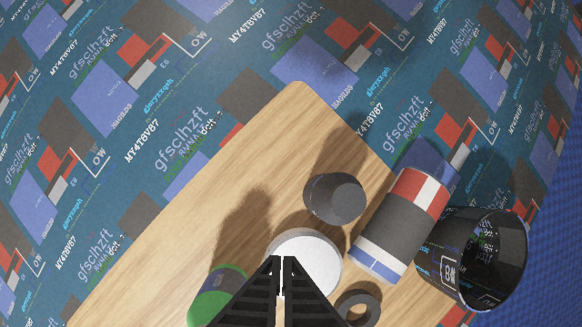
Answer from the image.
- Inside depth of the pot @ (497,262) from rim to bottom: 92mm
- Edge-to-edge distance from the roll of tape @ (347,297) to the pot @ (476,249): 65mm
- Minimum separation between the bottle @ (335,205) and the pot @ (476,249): 107mm
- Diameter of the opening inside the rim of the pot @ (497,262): 112mm
